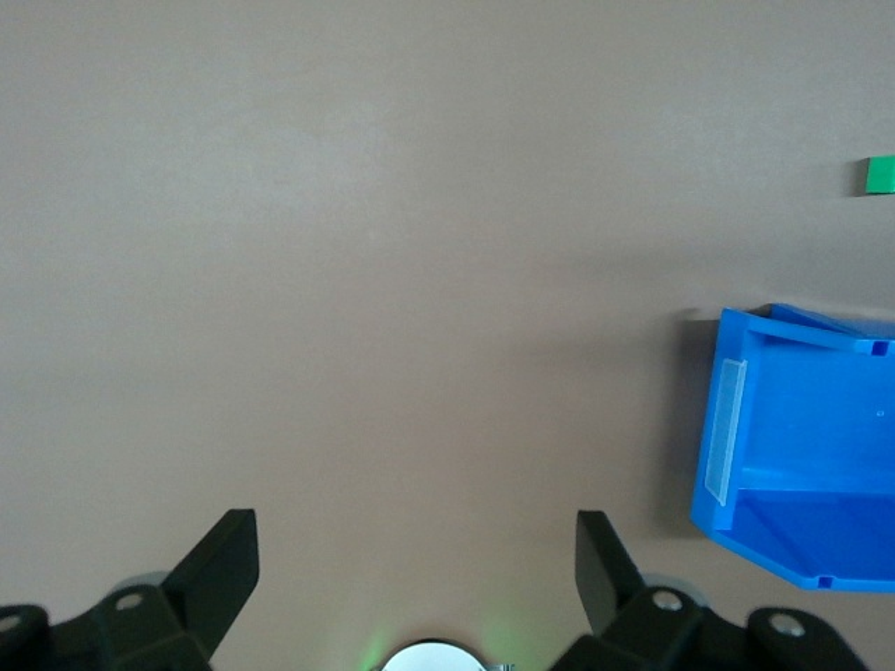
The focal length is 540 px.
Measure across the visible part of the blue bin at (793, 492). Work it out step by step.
Actual size ≈ 26.5 cm
Edge pixels: (792, 306), (792, 582)
Size in pixels = 582 - 306 = 276 px
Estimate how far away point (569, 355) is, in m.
0.594
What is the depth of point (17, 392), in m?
0.629
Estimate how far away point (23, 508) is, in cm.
66.8
